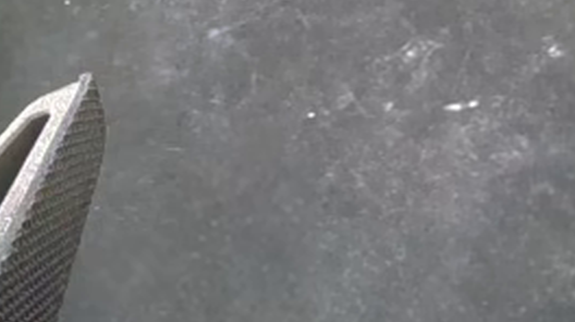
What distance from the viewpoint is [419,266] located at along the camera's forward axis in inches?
8.98

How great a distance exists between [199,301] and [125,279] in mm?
31

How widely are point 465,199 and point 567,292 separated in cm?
4.3

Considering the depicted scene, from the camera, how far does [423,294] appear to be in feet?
0.73

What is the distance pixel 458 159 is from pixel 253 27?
10.2cm

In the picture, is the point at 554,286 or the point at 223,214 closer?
the point at 554,286

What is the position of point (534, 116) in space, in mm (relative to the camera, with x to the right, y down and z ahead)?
(83, -15, 235)

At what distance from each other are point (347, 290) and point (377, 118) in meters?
0.06

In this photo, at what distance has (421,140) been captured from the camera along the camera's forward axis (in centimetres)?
24.5

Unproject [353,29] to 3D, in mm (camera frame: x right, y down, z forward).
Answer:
(26, -51, 272)

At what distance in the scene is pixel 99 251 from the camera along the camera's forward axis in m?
0.27

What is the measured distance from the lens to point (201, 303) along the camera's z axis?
0.25 meters

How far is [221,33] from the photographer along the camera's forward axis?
0.29 meters

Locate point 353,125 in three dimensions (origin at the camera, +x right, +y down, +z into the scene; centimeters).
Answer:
(2.4, -1.3, 25.6)

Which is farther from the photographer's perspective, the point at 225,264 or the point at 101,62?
the point at 101,62

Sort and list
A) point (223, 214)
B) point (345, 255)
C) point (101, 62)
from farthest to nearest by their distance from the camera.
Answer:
point (101, 62) → point (223, 214) → point (345, 255)

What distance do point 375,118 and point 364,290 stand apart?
0.204 feet

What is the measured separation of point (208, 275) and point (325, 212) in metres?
0.05

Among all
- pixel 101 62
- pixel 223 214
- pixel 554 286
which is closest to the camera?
pixel 554 286

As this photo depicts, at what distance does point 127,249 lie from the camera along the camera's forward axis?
10.43 inches

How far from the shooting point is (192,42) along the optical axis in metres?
0.29

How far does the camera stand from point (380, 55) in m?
0.26
